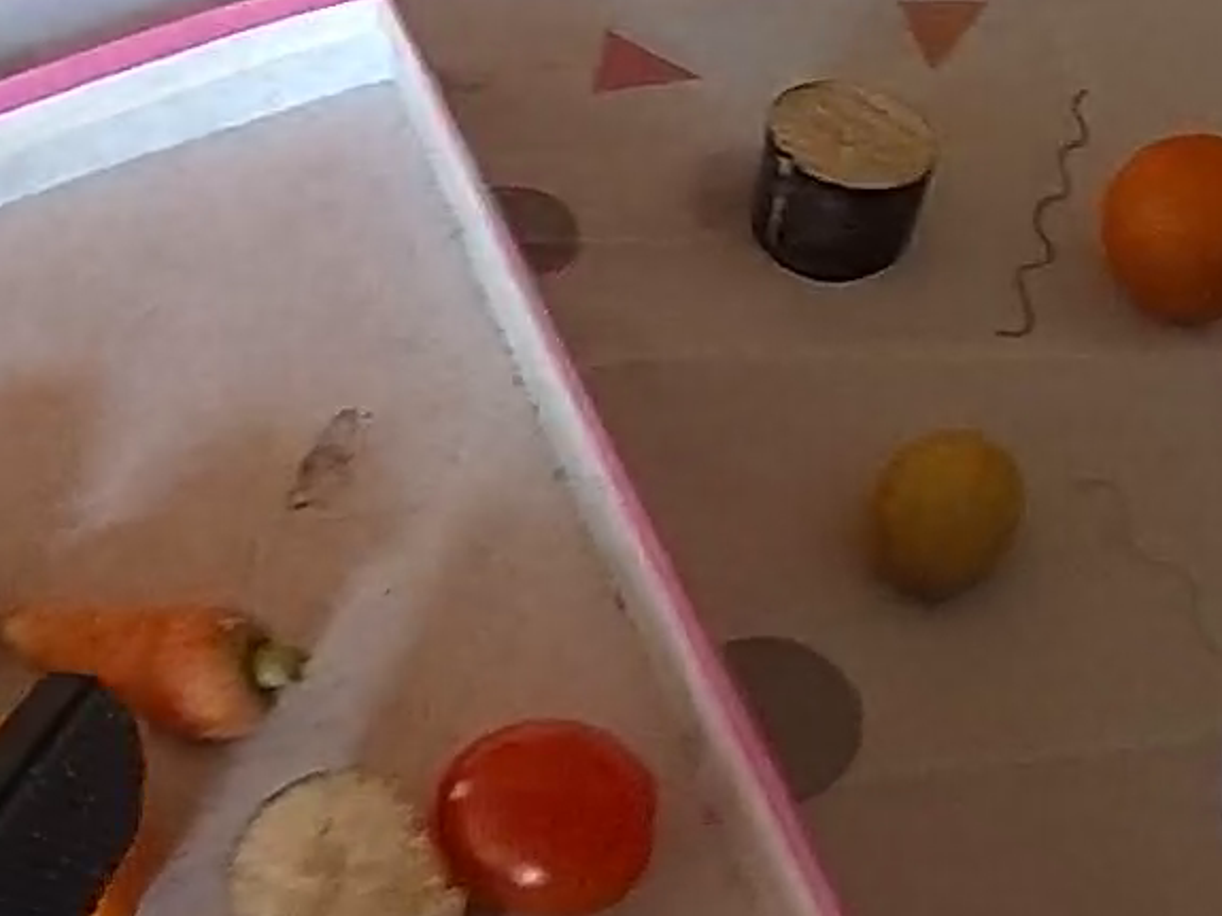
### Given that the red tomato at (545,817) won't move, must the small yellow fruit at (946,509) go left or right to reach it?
left

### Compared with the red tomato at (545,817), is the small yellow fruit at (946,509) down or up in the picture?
up

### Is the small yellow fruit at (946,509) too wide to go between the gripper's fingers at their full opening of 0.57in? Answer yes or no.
yes

